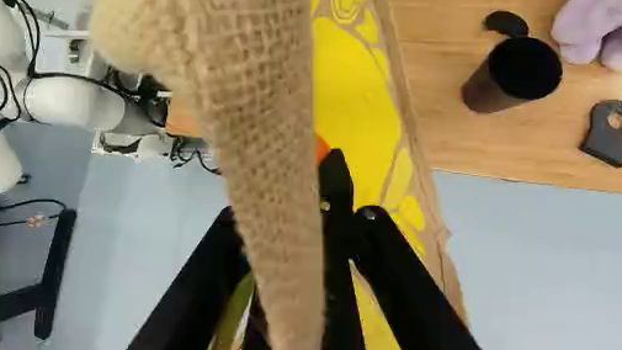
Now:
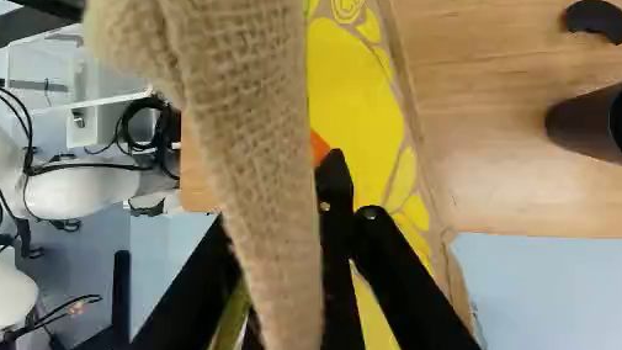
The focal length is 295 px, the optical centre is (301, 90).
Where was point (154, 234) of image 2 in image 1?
[107, 197]
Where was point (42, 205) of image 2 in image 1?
[39, 104]
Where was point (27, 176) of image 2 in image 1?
[31, 78]
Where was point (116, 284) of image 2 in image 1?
[56, 242]
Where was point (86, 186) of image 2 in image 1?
[83, 98]
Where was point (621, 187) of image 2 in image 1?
[507, 142]
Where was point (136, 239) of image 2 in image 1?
[87, 200]
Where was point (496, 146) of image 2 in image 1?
[426, 104]
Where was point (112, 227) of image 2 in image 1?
[64, 185]
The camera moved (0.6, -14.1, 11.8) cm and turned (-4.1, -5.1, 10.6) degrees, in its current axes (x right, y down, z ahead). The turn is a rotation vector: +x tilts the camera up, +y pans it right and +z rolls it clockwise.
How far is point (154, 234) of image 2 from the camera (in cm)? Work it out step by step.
Same point in image 1: (107, 197)
Lens distortion: small
Corrected for the turn = (107, 197) rotated by (4.1, 5.1, -10.6) degrees = (166, 198)
Disparity in y = 198 - 234 = -36 px
Pixels from centre = 198 - 90 = 108 px
Depth = (focal length × move down - pixels from centre × move ahead) / disparity = (295 × (-14.1) - 108 × 11.8) / (-36) = (-4159.5 - 1274.4) / (-36) = -5433.9 / (-36) = 150.9 cm
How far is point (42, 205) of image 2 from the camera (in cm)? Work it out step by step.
Same point in image 1: (39, 104)
Lens distortion: small
Corrected for the turn = (39, 104) rotated by (4.1, 5.1, -10.6) degrees = (88, 125)
Disparity in y = 125 - 205 = -80 px
Pixels from centre = 125 - 90 = 35 px
Depth = (focal length × move down - pixels from centre × move ahead) / disparity = (295 × (-14.1) - 35 × 11.8) / (-80) = (-4159.5 - 413) / (-80) = -4572.5 / (-80) = 57.2 cm
